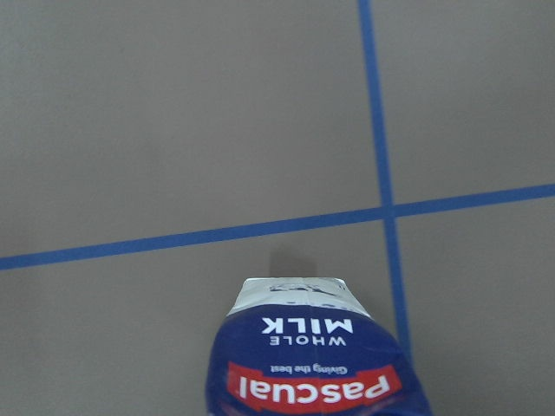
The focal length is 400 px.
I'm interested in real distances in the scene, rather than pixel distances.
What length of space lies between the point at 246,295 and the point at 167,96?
19.5 centimetres

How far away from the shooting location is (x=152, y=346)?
13.33 inches

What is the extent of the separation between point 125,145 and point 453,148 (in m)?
0.275

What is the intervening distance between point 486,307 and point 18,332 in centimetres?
39.4

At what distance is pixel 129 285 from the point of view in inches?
13.33

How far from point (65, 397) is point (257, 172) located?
0.250 meters

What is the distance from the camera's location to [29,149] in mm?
340

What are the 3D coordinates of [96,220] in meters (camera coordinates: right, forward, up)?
(-0.152, 0.339, -0.009)

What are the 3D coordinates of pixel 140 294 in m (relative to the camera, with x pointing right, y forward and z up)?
(-0.116, 0.338, -0.070)

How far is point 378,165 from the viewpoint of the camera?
337 millimetres

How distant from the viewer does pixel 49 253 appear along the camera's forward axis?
339mm

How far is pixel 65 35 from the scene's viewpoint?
1.115 feet

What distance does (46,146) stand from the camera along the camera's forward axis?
34.0cm

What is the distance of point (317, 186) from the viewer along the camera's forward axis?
0.338 meters

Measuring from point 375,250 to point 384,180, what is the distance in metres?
0.058

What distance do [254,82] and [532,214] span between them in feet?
0.844

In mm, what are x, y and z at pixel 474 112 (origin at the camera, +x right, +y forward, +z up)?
(165, 337, 82)

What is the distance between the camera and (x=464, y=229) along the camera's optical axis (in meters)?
0.336
